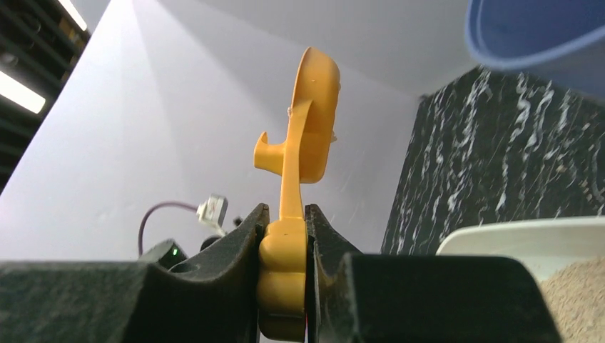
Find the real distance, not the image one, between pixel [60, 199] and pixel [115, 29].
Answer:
47.3 cm
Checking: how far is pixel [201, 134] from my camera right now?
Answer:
85.0 cm
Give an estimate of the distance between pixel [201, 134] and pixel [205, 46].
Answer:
26.1 cm
